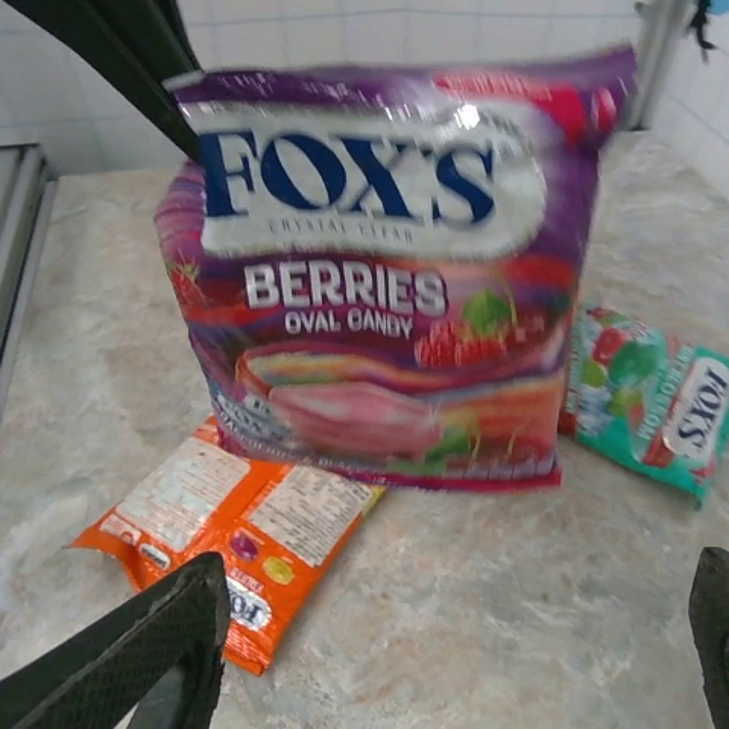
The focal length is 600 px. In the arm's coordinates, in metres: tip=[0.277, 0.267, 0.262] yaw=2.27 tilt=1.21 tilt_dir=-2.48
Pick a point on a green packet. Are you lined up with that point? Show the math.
Green packet: pixel (653, 401)
Going straight down, the gripper lands: below the picture
Offset right in the picture ≈ 0.159 m
Offset up in the picture ≈ 0.233 m
Picture right, in the arm's axes = (cos(yaw), sin(yaw)) = (cos(2.27), sin(2.27)) = (-0.644, 0.765)
Picture up, in the arm's axes = (-sin(yaw), cos(yaw)) = (-0.765, -0.644)
Move = offset right * picture right + offset up * picture up = 0.159 * (-0.644, 0.765) + 0.233 * (-0.765, -0.644) = (-0.281, -0.028) m
Goal = tip + move = (0.277, 0.267) + (-0.281, -0.028) = (-0.004, 0.239) m
Distance to move = sqrt((-0.281)^2 + (-0.028)^2) = 0.282 m
Lined up (within 0.02 m)? 0.282 >= 0.02, so no
